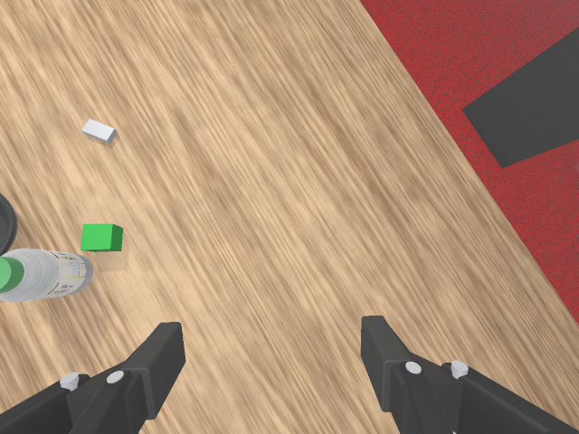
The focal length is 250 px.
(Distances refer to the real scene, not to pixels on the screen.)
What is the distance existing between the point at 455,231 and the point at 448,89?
1.618 meters

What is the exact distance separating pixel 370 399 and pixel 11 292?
0.412 metres

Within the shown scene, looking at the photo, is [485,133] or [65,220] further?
[485,133]

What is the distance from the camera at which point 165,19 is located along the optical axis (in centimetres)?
38.9

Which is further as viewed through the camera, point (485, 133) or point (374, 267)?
point (485, 133)

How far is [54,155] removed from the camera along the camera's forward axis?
313mm

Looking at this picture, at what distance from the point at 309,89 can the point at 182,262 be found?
345 mm

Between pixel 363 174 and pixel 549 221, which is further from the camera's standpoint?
pixel 549 221

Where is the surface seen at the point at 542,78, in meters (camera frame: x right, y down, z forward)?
(1.240, -0.681, 1.207)

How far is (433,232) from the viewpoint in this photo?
0.418 meters

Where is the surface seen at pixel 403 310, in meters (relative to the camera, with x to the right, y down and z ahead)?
(0.173, 0.143, 0.375)

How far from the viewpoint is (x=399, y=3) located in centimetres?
166.0

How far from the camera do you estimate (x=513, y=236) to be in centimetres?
45.6

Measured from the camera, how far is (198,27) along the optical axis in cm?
39.9

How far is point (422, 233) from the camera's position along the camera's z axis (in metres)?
0.413

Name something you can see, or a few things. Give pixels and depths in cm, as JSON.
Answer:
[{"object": "block", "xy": [101, 238], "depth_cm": 27.9}, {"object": "bottle", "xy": [42, 274], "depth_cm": 22.0}]

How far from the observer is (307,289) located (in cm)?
34.9

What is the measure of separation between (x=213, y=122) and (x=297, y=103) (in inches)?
5.56
